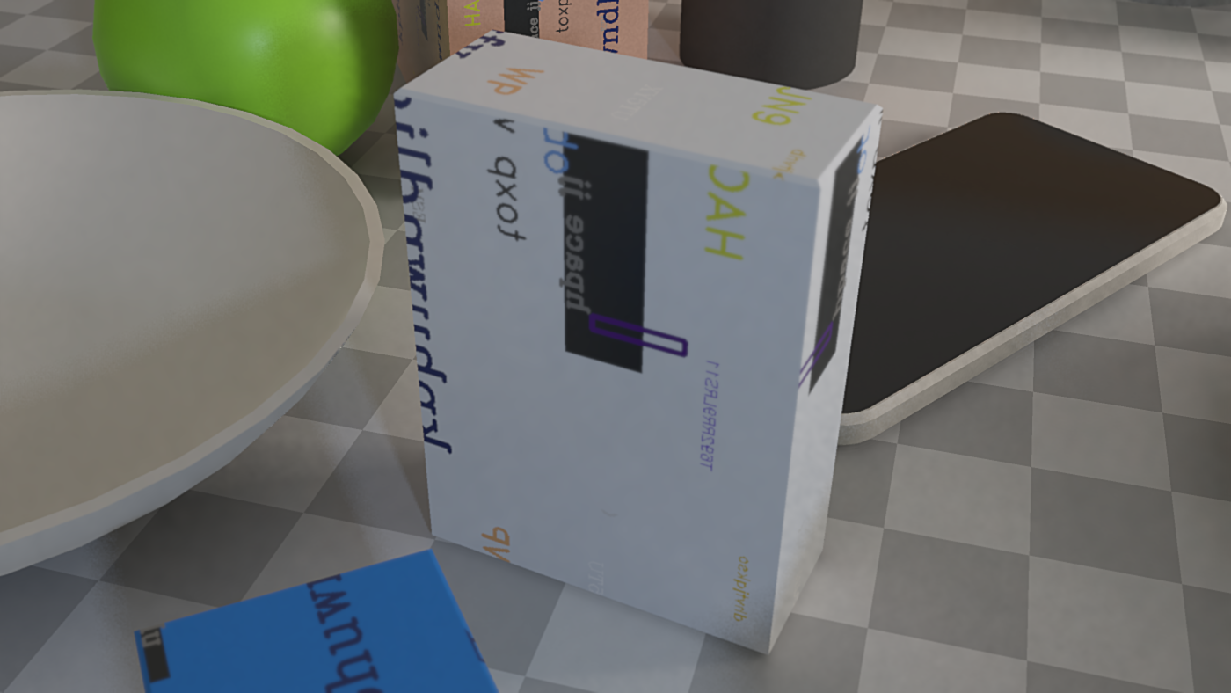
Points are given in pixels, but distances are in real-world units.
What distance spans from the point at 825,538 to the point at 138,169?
0.192 m

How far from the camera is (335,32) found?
1.091ft

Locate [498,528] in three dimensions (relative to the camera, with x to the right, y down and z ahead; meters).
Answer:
(-0.021, 0.033, 0.239)

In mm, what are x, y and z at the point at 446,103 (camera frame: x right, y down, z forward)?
(-25, -36, 195)

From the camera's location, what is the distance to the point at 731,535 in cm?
21.4

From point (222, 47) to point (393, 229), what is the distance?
6.2 centimetres

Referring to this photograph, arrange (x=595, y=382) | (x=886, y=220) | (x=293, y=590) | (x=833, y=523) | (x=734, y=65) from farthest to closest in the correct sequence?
1. (x=734, y=65)
2. (x=886, y=220)
3. (x=833, y=523)
4. (x=595, y=382)
5. (x=293, y=590)

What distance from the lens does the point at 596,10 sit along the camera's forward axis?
342 mm

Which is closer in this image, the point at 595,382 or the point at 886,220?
the point at 595,382

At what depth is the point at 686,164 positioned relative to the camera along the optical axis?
182 millimetres

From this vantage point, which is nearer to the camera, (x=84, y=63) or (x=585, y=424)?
(x=585, y=424)

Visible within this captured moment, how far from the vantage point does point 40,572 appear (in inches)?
9.44

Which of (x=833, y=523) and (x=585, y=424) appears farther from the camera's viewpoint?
(x=833, y=523)

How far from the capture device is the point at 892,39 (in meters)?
0.464

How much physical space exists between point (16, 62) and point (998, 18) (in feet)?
1.125

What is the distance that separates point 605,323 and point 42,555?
0.316 ft

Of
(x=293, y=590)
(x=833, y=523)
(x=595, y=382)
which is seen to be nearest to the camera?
(x=293, y=590)

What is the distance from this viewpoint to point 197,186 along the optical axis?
320 mm

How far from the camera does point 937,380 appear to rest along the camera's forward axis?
0.281 meters

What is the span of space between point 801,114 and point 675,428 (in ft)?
0.171

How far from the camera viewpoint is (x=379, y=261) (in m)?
0.263

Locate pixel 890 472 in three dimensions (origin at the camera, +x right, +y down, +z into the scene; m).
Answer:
(0.056, 0.025, 0.266)

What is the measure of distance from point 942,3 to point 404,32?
210 millimetres
